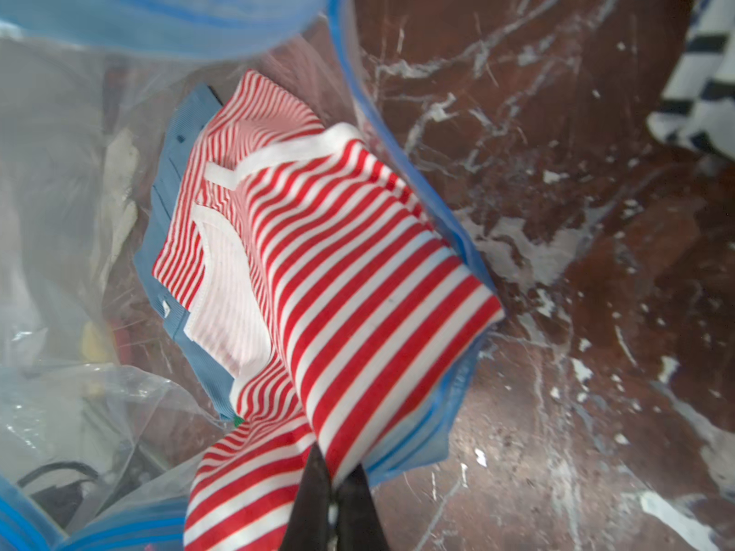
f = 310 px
(1) Identify whichever of the spot at (285,492) and the spot at (625,57) lies farther from the camera.
Solution: spot at (625,57)
(2) Ranking the spot at (429,143) and the spot at (579,132) by distance from the camera, which comes out farther?
Solution: spot at (429,143)
(3) 9 centimeters: is the spot at (524,349) farther than that from the camera?
Solution: yes
(4) how far away is the spot at (604,368) from the camera in this shot
Give it in centimetres. Roughly is fine. Just the number.
Solution: 16
(5) How distant is the spot at (285,492) from the spot at (429,143), in centimetres? Roughly is fine. Just the number.
Solution: 18
